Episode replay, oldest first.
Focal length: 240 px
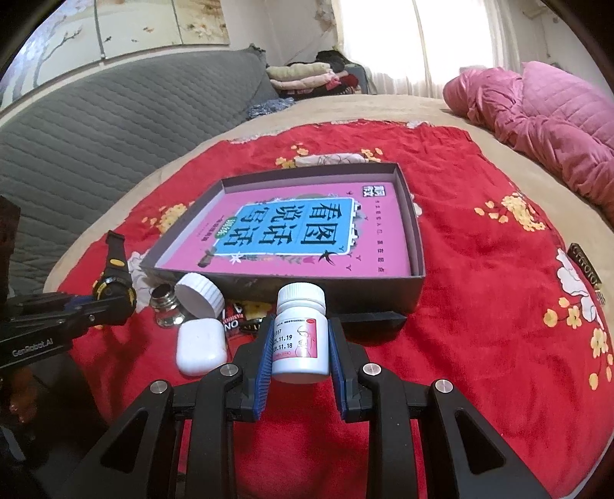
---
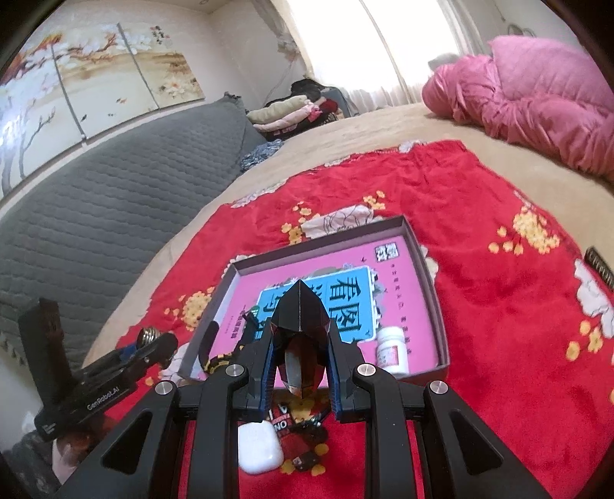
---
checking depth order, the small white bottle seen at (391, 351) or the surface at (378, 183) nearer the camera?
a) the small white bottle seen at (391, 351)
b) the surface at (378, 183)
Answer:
a
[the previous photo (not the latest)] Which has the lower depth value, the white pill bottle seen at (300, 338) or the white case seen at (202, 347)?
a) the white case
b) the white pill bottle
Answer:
b
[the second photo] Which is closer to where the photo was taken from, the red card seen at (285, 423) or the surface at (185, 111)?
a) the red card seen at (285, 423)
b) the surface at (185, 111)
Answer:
a
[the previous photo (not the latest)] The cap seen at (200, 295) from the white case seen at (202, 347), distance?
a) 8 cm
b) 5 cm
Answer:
b
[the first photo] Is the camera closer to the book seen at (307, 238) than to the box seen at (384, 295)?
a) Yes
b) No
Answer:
b
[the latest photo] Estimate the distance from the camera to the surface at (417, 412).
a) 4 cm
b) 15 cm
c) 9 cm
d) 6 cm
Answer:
d
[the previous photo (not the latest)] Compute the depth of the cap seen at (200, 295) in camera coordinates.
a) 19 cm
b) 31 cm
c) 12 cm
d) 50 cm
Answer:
a
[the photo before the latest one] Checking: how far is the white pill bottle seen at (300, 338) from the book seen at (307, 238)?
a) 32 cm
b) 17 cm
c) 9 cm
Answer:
b
